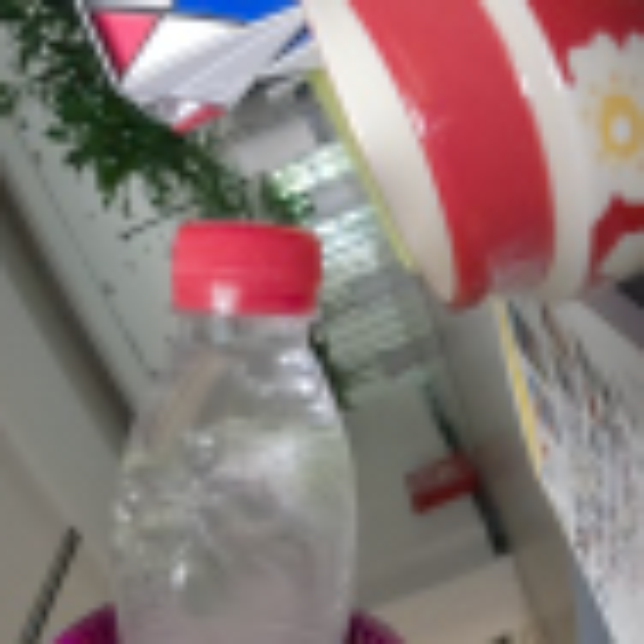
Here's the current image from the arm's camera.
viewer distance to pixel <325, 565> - 11 centimetres
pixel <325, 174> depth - 559 centimetres
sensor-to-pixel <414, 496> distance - 476 centimetres
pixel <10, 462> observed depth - 372 centimetres
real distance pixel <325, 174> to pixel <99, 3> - 522 centimetres
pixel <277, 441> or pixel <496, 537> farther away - pixel <496, 537>
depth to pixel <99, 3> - 49 centimetres
